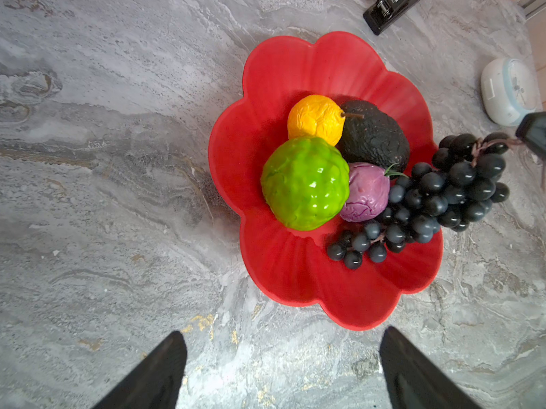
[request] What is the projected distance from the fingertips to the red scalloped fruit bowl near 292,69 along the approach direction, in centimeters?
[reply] Looks like 18.2 cm.
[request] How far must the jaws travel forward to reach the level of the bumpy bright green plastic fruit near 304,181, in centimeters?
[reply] The bumpy bright green plastic fruit near 304,181 is 10.0 cm ahead.
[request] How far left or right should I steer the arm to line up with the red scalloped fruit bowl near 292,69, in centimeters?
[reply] Maybe 1.2 cm right.
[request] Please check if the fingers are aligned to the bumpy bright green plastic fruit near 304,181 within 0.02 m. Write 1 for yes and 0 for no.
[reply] 0
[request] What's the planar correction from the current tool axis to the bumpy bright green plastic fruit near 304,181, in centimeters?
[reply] To line the gripper up with the bumpy bright green plastic fruit near 304,181 in its own frame, it should move 1.8 cm right and 2.9 cm up.
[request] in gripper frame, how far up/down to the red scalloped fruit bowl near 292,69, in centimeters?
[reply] In the tool frame, the vertical correction needed to align with the red scalloped fruit bowl near 292,69 is 10.2 cm up.
